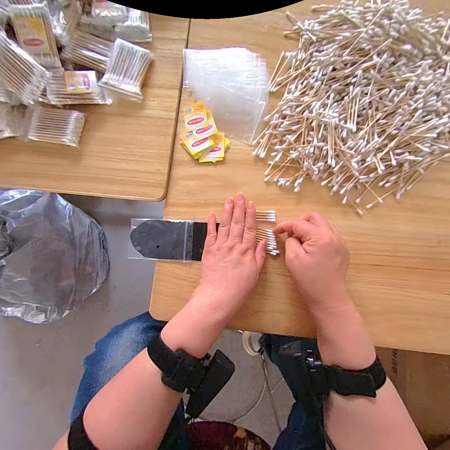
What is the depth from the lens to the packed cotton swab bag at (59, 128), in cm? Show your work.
Edges: (30, 120), (83, 130)
True size across the view ≈ 8.6 cm
Size in pixels = √((83 - 30)² + (130 - 120)²) = 54 px
Focal length ≈ 200 px
Depth = focal length · true size / size in pixels = 200 · 8.6 / 54 = 31.9 cm
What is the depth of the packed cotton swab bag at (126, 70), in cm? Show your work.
Edges: (138, 46), (120, 95)
True size across the view ≈ 8.7 cm
Size in pixels = √((138 - 120)² + (95 - 46)²) = 52 px
Depth = focal length · true size / size in pixels = 200 · 8.7 / 52 = 33.5 cm
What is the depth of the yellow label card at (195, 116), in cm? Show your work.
Edges: (195, 102), (195, 130)
True size across the view ≈ 4.7 cm
Size in pixels = 130 - 102 = 28 px
Depth = focal length · true size / size in pixels = 200 · 4.7 / 28 = 33.6 cm
